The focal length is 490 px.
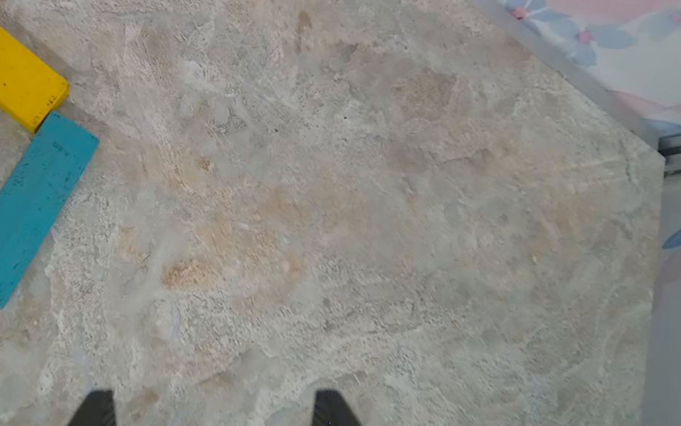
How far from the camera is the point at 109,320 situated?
0.248 m

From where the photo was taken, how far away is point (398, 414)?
0.345 m

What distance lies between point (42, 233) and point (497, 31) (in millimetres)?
382

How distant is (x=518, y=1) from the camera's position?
466 millimetres

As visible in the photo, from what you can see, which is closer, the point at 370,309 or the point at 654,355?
the point at 370,309

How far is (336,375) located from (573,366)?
20.5 cm

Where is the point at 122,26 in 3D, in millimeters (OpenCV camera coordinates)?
(-129, -102, 261)

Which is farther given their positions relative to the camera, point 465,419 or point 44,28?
point 465,419

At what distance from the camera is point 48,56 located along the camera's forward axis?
0.237m

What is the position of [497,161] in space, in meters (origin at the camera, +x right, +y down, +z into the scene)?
(0.115, -0.041, 0.420)

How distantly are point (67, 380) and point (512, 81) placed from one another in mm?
387

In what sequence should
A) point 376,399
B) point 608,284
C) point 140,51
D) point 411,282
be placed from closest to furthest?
point 140,51 < point 376,399 < point 411,282 < point 608,284

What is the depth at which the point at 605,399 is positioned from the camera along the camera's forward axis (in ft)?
1.477

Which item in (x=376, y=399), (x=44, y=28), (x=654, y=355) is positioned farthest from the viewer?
(x=654, y=355)

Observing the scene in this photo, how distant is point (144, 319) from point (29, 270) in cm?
6.5

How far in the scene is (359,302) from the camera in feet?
1.106

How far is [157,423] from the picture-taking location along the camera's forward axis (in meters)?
0.260

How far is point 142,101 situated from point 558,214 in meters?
0.341

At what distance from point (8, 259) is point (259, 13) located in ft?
0.681

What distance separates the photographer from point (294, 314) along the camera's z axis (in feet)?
1.015

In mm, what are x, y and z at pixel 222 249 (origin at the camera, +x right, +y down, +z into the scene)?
(-71, 20, 287)

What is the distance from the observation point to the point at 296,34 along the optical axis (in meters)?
0.330

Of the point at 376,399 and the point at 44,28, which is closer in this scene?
the point at 44,28
